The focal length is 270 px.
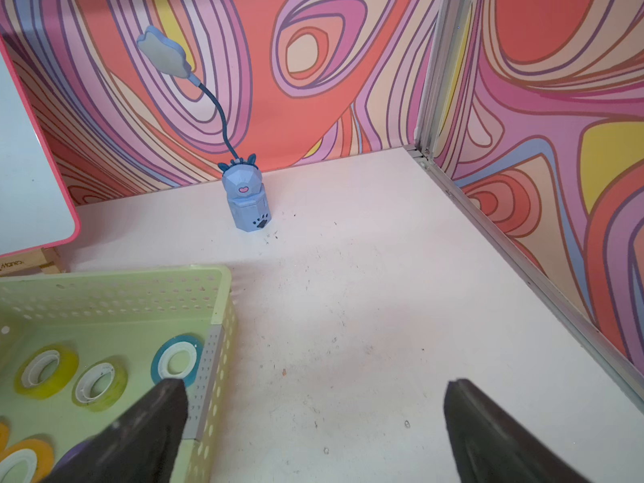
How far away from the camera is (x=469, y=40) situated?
1.560 ft

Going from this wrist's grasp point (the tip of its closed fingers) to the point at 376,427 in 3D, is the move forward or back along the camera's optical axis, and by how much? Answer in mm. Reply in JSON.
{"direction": "forward", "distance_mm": 162}

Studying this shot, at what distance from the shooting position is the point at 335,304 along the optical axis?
13.77 inches

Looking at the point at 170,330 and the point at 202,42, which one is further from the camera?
the point at 202,42

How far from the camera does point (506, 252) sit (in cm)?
42.1

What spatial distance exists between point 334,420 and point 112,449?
0.781 feet

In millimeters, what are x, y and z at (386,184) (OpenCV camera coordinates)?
(124, -102, 524)

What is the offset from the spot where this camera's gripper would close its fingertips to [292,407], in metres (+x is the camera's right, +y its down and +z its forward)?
(-0.030, 0.104, 0.175)

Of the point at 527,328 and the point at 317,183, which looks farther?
the point at 317,183

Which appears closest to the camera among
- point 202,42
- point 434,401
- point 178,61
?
point 434,401

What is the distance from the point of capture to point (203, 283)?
0.301 m

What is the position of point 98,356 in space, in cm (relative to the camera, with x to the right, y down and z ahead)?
(-25.7, 12.3, 30.9)

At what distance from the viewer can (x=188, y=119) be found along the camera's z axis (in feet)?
1.680

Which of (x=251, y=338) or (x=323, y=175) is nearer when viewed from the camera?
(x=251, y=338)

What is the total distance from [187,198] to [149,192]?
8.5 cm

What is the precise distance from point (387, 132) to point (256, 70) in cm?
30.6

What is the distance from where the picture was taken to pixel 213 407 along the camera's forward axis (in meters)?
0.243

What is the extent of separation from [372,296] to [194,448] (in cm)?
23.9

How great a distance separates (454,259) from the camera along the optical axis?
39.5cm

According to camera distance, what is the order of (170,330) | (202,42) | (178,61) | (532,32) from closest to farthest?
(178,61)
(170,330)
(532,32)
(202,42)

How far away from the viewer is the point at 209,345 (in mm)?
235

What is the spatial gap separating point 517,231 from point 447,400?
0.454 metres

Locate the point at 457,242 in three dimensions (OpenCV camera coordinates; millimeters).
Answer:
(209, 1, 416)

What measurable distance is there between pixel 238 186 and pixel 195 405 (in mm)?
275

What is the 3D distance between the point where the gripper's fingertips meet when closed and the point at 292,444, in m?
0.201

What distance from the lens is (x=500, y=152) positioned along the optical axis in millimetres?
453

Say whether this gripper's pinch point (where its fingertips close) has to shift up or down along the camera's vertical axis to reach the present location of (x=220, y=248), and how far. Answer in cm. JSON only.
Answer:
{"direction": "up", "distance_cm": 4.0}
